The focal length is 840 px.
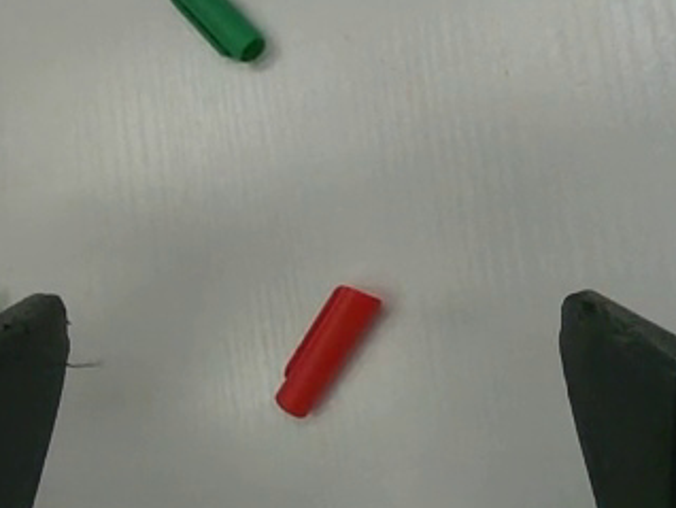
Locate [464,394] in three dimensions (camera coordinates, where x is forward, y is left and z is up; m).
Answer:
(0.232, -0.035, -0.038)

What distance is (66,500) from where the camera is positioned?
27.0cm

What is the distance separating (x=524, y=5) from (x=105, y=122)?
141 mm

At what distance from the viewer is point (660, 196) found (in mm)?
219

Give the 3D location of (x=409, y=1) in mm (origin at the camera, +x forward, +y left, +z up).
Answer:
(247, -21, 76)

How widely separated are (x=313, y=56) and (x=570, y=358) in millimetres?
143

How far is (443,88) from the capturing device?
0.242 m

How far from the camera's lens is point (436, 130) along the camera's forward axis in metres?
0.241

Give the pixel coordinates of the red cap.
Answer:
(330, 349)

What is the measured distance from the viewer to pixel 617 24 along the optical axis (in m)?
0.227

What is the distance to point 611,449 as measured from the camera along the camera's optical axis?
4.99 inches

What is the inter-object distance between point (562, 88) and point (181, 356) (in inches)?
5.47

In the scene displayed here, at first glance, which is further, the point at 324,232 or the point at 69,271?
the point at 69,271

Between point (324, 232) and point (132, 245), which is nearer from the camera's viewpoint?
point (324, 232)

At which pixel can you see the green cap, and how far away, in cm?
(213, 9), 25.9 cm

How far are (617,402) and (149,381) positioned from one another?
17.4cm

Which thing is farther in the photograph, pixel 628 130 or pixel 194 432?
pixel 194 432

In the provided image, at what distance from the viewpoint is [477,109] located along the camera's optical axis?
238mm

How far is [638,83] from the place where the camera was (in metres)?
0.223
